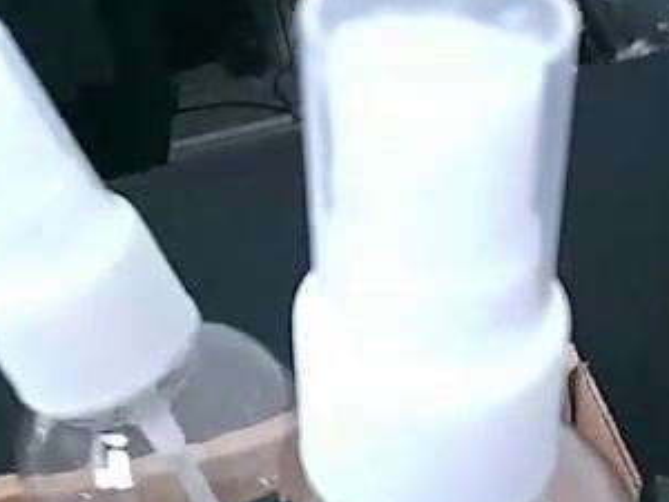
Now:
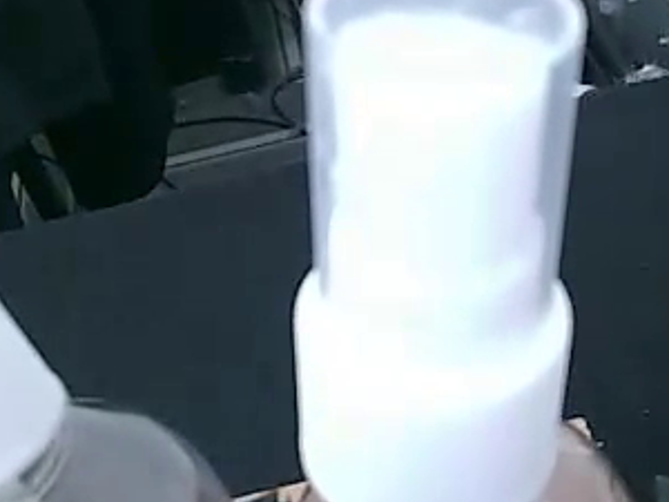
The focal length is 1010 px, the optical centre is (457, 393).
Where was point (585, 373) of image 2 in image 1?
[580, 328]
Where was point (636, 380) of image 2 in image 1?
[627, 334]
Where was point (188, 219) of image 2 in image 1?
[210, 190]
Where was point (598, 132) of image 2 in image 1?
[594, 108]
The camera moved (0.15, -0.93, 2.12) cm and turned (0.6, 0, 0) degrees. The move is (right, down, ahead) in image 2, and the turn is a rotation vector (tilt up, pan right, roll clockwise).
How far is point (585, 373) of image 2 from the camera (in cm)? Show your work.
Same point in image 1: (580, 328)
Lens distortion: small
Corrected for the turn = (580, 328) rotated by (-0.6, 0, 0) degrees = (580, 339)
Parallax in y = 339 - 373 = -34 px
Pixels from centre = 339 - 393 = -54 px
Depth = (focal length * move down - pixels from centre * move ahead) / parallax = (1010 * (-0.93) - (-54) * 2.12) / (-34) = (-939.3 - (-114.48)) / (-34) = -824.82 / (-34) = 24.3 cm
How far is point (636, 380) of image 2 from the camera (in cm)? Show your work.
Same point in image 1: (627, 334)
Lens distortion: small
Corrected for the turn = (627, 334) rotated by (-0.6, 0, 0) degrees = (627, 345)
Parallax in y = 345 - 380 = -35 px
Pixels from centre = 345 - 393 = -48 px
Depth = (focal length * move down - pixels from centre * move ahead) / parallax = (1010 * (-0.93) - (-48) * 2.12) / (-35) = (-939.3 - (-101.76)) / (-35) = -837.54 / (-35) = 23.9 cm
